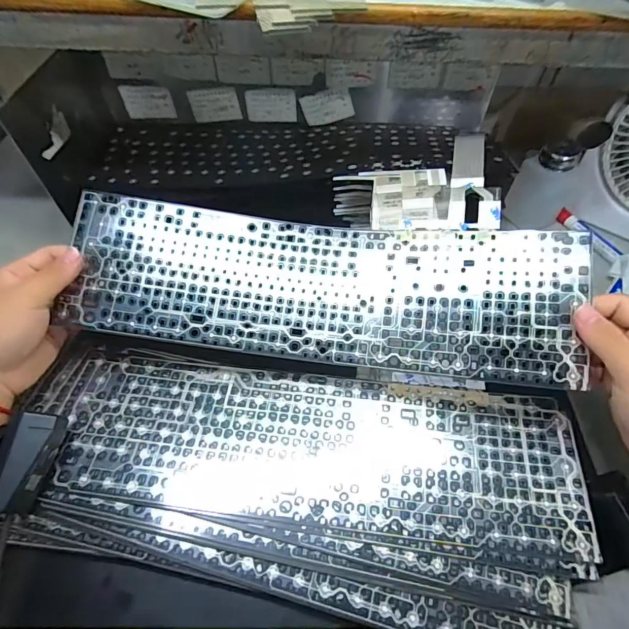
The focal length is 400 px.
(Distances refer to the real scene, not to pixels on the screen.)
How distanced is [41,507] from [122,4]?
0.369 metres

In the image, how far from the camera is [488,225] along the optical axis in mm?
326

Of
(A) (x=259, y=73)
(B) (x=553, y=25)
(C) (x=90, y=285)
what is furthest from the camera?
(A) (x=259, y=73)

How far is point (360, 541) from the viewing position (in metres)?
0.286

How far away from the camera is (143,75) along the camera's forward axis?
49.1 centimetres

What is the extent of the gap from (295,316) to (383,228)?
0.114 meters

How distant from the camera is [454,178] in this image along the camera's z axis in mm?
353

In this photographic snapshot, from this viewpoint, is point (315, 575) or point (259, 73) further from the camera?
point (259, 73)

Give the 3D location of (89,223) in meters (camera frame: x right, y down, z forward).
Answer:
(-0.197, -0.079, 0.363)

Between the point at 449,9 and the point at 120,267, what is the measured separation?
320 millimetres

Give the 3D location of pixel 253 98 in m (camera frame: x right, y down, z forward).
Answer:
(-0.074, -0.266, 0.502)

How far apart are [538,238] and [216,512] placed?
0.324 m

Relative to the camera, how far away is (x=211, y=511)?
11.80 inches

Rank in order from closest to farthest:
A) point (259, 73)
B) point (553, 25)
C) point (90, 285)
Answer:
point (553, 25) < point (90, 285) < point (259, 73)

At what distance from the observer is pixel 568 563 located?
268 mm

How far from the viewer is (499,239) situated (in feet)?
1.048

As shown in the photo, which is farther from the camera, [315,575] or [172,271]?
[172,271]

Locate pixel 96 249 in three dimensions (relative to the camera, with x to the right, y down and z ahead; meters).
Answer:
(-0.189, -0.056, 0.357)

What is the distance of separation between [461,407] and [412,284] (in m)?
0.113

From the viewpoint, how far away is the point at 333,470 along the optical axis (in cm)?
31.4

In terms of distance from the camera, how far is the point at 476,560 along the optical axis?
27.6cm

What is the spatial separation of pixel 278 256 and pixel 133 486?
218mm

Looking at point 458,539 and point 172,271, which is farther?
point 172,271
